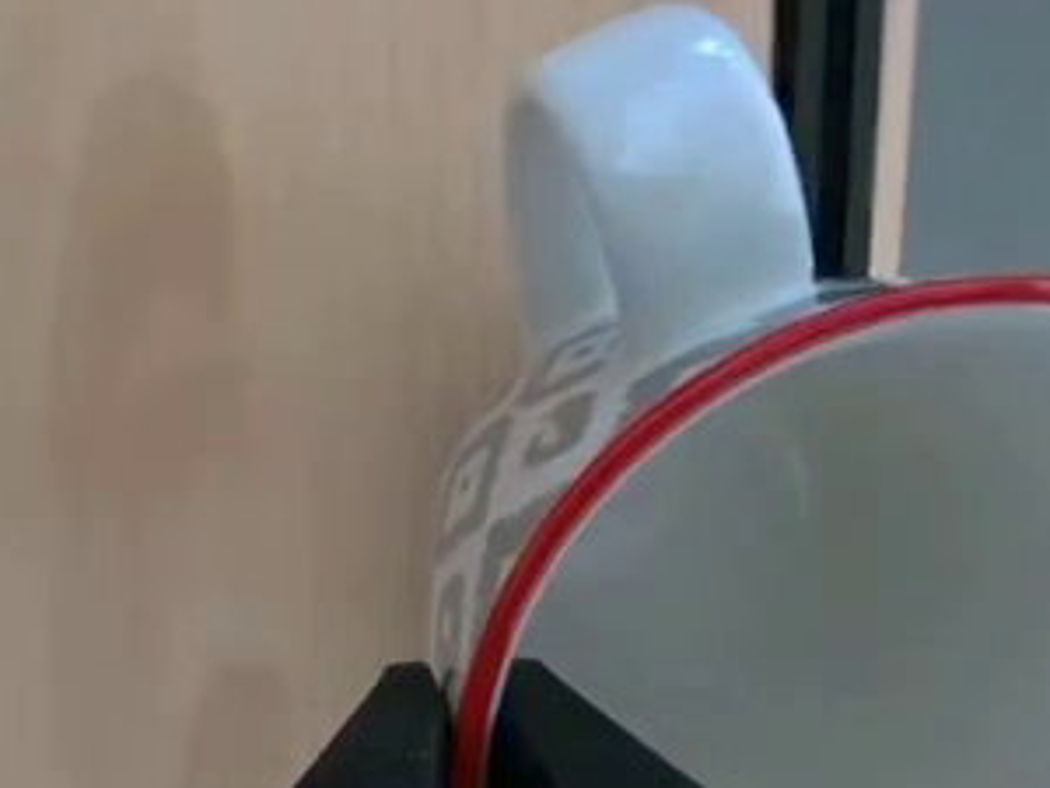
### For the white patterned mug to be deleted by the crop, which half of the frame should be trimmed off, left or right?
right

### If only the right half of the picture were kept, would the white patterned mug be cropped out?
no

